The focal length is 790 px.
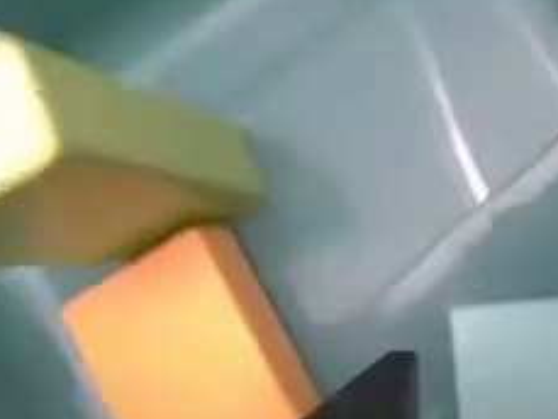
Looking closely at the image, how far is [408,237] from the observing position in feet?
0.455

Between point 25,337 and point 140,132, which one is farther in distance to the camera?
point 25,337

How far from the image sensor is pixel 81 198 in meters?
0.108

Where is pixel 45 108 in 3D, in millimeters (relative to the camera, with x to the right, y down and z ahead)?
(-24, -11, 93)

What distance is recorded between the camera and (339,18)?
0.474ft

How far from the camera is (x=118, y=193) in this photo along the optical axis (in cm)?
11.1

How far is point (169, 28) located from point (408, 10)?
0.043m

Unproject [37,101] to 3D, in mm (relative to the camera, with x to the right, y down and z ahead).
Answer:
(-25, -11, 93)

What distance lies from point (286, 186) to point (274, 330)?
2.6 centimetres

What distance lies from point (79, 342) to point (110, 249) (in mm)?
22

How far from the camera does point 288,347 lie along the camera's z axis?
0.139 meters

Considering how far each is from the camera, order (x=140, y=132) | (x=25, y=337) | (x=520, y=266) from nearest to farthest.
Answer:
(x=140, y=132) < (x=520, y=266) < (x=25, y=337)

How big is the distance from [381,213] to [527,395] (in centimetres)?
4.6

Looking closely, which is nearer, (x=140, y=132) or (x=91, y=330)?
(x=140, y=132)

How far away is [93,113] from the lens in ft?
0.327

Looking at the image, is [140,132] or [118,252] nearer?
[140,132]

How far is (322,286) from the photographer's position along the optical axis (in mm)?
144

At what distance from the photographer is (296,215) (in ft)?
0.478

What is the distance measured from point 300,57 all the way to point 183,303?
0.048 metres

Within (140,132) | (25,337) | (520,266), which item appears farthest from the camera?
(25,337)

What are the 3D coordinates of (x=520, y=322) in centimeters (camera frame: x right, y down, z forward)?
(3.4, 1.6, 10.8)

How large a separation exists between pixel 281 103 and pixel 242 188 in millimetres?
22

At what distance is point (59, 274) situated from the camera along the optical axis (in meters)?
0.159
